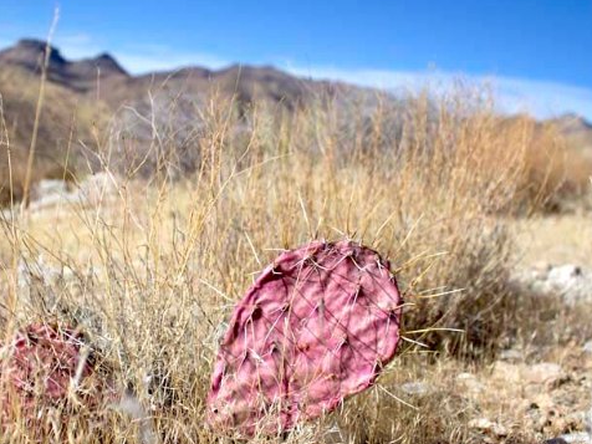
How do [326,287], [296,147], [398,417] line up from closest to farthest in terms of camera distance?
1. [326,287]
2. [398,417]
3. [296,147]

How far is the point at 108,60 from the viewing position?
76190mm

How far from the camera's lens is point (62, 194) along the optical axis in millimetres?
2022

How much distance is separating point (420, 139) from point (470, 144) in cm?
26

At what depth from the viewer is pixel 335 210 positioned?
108 inches

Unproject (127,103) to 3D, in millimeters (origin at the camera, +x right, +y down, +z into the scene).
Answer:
(-556, -391, 2026)

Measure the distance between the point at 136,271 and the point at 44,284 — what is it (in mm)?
377

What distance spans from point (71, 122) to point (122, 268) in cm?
73

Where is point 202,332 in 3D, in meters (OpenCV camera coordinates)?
(-0.30, 0.35, 1.93)

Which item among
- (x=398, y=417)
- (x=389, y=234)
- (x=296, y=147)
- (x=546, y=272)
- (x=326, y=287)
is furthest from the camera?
(x=546, y=272)

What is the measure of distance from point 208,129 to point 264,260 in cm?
55

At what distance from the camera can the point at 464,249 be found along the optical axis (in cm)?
334

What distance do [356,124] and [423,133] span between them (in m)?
0.43

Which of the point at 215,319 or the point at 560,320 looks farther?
the point at 560,320

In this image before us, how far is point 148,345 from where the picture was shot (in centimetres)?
176

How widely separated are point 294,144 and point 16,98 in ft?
67.3

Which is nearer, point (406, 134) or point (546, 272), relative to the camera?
point (406, 134)

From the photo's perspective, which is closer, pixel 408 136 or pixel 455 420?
pixel 455 420

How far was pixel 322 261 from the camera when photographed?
174cm

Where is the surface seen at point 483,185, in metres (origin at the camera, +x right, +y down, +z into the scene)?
(1.02, -0.19, 3.60)

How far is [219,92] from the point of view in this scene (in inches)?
92.5

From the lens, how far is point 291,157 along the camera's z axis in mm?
3024

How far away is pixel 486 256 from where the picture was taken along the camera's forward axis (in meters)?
3.54
